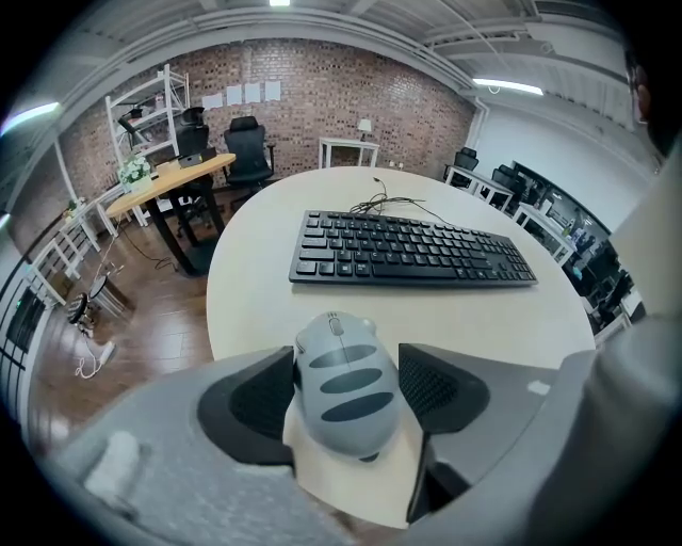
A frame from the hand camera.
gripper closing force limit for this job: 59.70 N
Checking: how far is the spot at pixel <307, 156> from my camera right now? -> Roughly 234.0 centimetres
How far back from the lens is the spot at pixel <291, 149>? -> Roughly 217.3 centimetres
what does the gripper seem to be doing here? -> it seems to be picking up or placing a computer mouse on the table.
The keyboard near <410, 249> or the grey mouse near <343, 379>, which one's closer? -> The grey mouse
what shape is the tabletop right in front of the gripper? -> it has a rounded shape.
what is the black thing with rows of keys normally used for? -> it's normally used for typing on a computer.
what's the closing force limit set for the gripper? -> the closing force limit is 59.70 N.
